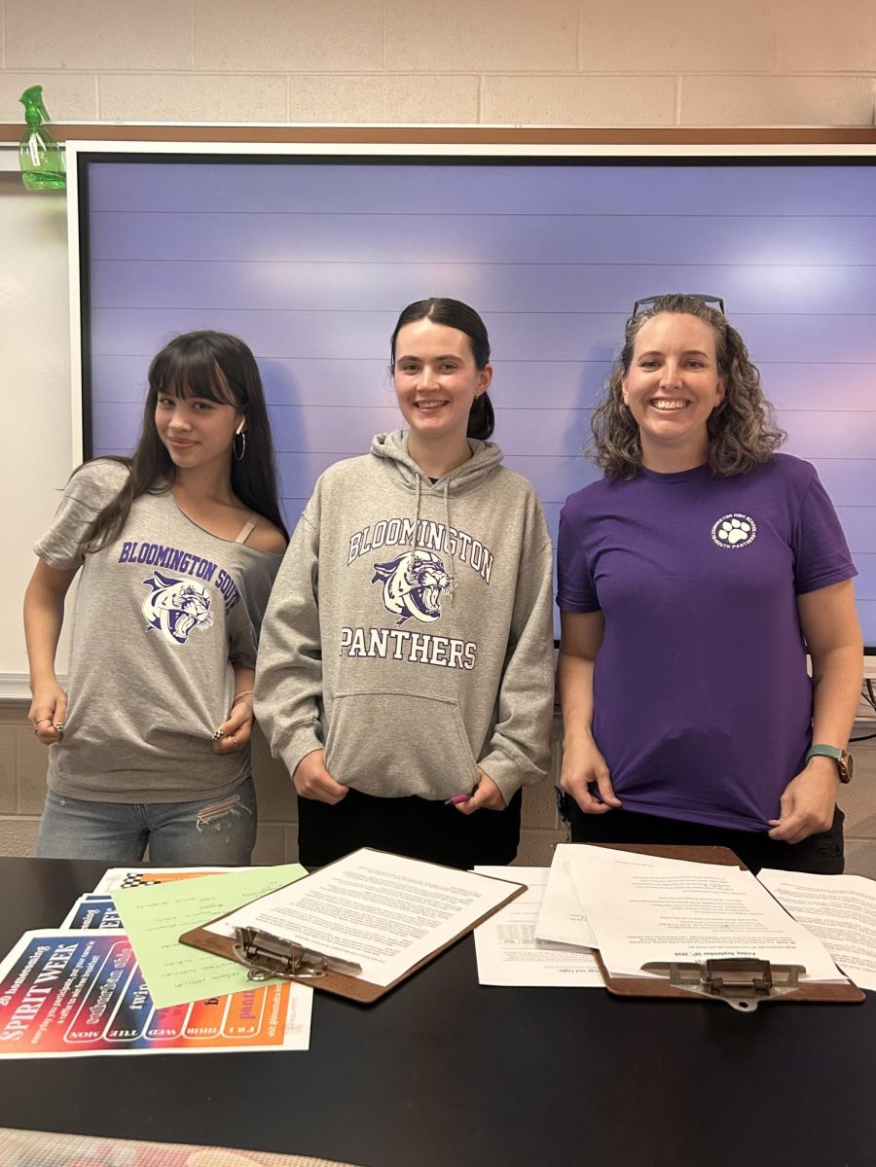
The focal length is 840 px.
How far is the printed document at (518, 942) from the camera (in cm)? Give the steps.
Edges: (477, 979), (603, 980)
Actual size: about 12.9 cm
Size in pixels = sqrt((603 - 477)^2 + (980 - 979)^2) = 126 px
Distance from the camera = focal length * actual size / size in pixels = 840 * 12.9 / 126 = 86.0 cm
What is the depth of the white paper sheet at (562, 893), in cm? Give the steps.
Edges: (560, 844), (583, 949)
Actual size: about 11.9 cm
Size in pixels = sqrt((583 - 560)^2 + (949 - 844)^2) = 107 px
Distance from the camera = focal length * actual size / size in pixels = 840 * 11.9 / 107 = 93.4 cm
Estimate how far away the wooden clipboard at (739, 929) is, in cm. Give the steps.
Edges: (596, 961), (864, 994)
Actual size: about 25.7 cm
Size in pixels = sqrt((864 - 596)^2 + (994 - 961)^2) = 270 px
Distance from the camera = focal length * actual size / size in pixels = 840 * 25.7 / 270 = 80.0 cm
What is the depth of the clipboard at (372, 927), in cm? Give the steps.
Edges: (182, 942), (521, 888)
Actual size: about 33.6 cm
Size in pixels = sqrt((521 - 182)^2 + (942 - 888)^2) = 343 px
Distance from the camera = focal length * actual size / size in pixels = 840 * 33.6 / 343 = 82.3 cm
